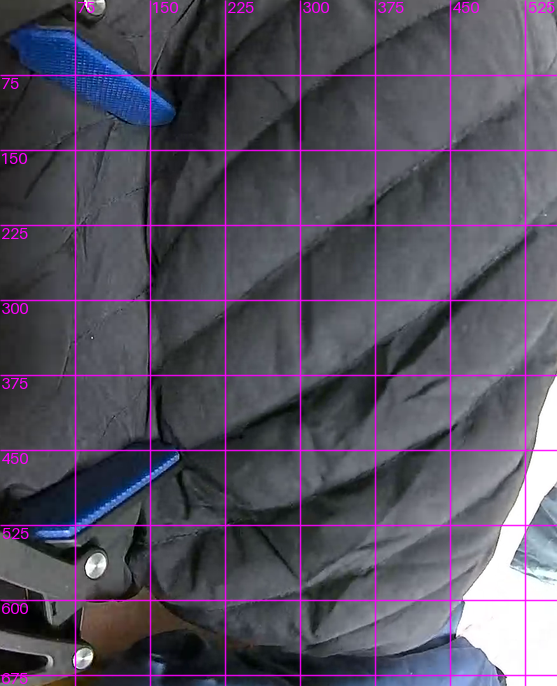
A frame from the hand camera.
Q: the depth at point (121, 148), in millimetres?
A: 90
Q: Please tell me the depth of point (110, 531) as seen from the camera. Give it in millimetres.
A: 81
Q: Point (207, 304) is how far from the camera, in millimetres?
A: 93
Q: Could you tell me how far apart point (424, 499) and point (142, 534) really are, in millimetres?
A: 85
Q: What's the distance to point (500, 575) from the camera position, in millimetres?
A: 305
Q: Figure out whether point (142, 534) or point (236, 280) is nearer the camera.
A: point (236, 280)
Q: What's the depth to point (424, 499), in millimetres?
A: 91
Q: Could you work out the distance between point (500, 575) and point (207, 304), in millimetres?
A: 417
